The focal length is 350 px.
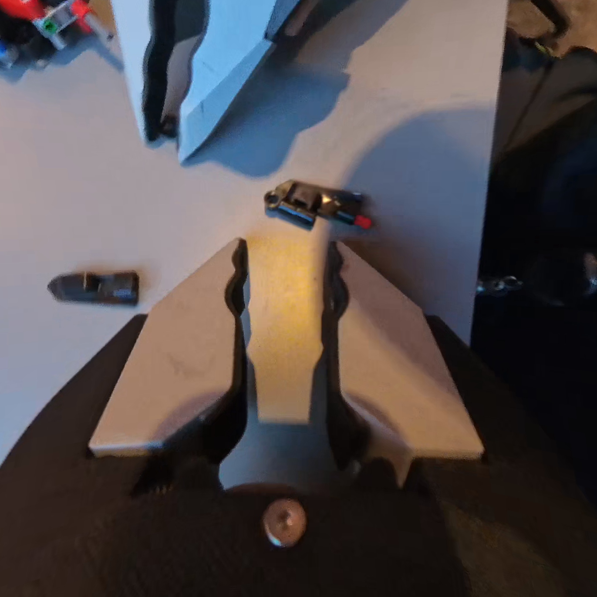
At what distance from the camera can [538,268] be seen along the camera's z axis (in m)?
0.164

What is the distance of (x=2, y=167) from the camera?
0.512 ft

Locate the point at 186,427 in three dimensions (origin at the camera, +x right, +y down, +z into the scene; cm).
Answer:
(-2.1, 2.4, 6.7)

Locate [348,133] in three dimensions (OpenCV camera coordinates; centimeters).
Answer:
(2.4, -8.0, 16.5)

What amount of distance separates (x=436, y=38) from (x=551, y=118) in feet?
0.488

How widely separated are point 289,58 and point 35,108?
128 millimetres

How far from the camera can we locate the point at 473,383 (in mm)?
77

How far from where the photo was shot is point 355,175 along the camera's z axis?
0.162 meters

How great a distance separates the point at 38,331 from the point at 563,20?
4.436 feet

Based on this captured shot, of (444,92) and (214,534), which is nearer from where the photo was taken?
(214,534)

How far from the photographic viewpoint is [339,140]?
165mm

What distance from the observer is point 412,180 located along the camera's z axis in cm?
16.2

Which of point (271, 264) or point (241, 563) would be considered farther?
point (271, 264)

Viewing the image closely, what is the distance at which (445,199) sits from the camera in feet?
0.530

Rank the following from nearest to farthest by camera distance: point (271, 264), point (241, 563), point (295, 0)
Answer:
point (241, 563) < point (295, 0) < point (271, 264)

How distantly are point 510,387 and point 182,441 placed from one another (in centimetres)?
17.0

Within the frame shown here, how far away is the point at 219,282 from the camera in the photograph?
105 mm

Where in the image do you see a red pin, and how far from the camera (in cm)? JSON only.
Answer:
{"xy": [364, 222], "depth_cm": 15.2}
